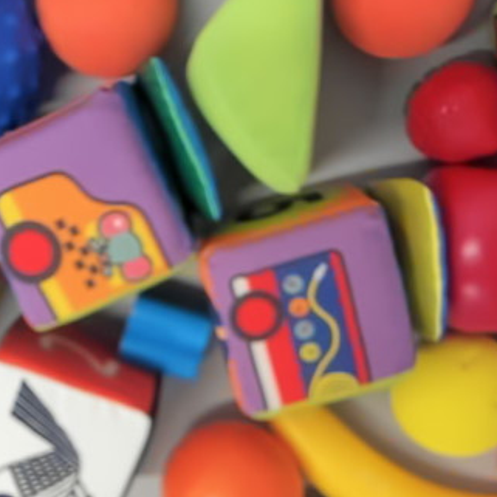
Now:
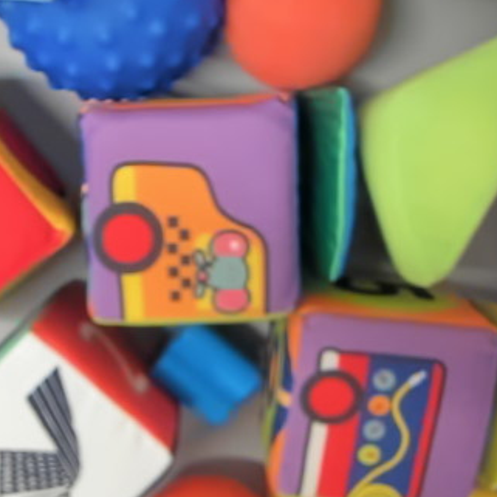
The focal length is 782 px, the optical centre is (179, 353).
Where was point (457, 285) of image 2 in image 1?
[349, 177]
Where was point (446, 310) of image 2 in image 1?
[327, 204]
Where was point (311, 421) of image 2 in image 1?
[249, 343]
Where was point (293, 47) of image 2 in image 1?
[106, 40]
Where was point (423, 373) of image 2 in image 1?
[323, 266]
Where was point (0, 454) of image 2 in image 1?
[10, 468]
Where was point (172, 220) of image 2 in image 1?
[59, 223]
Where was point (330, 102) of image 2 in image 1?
[149, 73]
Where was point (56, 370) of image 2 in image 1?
[24, 382]
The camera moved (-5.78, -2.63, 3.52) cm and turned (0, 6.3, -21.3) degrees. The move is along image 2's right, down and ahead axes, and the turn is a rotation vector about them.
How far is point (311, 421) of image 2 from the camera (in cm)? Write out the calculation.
In image 1: (249, 343)
Lens distortion: small
Corrected for the turn = (249, 343) rotated by (0, -6.3, 21.3) degrees = (164, 353)
Parallax in x = 164 - 311 = -147 px
Pixels from centre = 164 - 179 = -15 px
Depth = (focal length · move right - pixels from centre · move ahead) / parallax = (782 · (-5.78) - (-15) · 3.52) / (-147) = (-4519.96 - (-52.8)) / (-147) = -4467.16 / (-147) = 30.4 cm
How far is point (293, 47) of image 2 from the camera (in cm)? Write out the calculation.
In image 1: (106, 40)
Lens distortion: small
Corrected for the turn = (106, 40) rotated by (0, -6.3, 21.3) degrees = (141, 16)
Parallax in x = 141 - 293 = -152 px
Pixels from centre = 141 - 179 = -38 px
Depth = (focal length · move right - pixels from centre · move ahead) / parallax = (782 · (-5.78) - (-38) · 3.52) / (-152) = (-4519.96 - (-133.76)) / (-152) = -4386.2 / (-152) = 28.9 cm
